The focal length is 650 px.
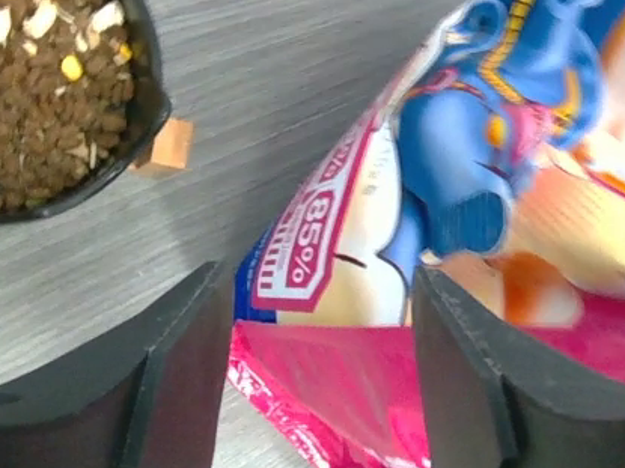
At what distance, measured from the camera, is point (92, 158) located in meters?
0.269

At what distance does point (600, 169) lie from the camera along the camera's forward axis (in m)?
0.171

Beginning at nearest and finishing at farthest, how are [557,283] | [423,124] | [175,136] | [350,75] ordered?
[557,283], [423,124], [175,136], [350,75]

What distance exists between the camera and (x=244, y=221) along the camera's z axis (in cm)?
33.7

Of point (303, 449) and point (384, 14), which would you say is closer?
point (303, 449)

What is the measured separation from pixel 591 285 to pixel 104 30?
218 millimetres

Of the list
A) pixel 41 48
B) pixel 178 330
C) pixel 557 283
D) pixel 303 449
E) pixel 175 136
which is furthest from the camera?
pixel 303 449

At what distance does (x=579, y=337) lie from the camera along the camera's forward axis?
15.5 centimetres

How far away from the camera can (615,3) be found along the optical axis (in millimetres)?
198

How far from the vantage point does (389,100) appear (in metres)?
0.259

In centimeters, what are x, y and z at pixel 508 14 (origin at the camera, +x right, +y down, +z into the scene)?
(7.4, -8.3, 23.8)

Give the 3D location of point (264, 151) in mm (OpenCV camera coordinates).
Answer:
(-25, -44, 342)

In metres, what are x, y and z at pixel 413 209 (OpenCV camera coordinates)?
(0.036, -0.009, 0.228)

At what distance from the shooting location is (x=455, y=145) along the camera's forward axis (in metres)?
0.213

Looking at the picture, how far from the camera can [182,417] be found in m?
0.102

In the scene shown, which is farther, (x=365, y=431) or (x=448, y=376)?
(x=365, y=431)

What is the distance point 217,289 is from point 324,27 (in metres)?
0.267

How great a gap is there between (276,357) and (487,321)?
181 mm

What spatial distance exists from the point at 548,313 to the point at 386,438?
3.46 inches

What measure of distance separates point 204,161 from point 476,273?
6.97 inches

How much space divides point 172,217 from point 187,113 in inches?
2.07

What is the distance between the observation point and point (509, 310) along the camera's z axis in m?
0.182
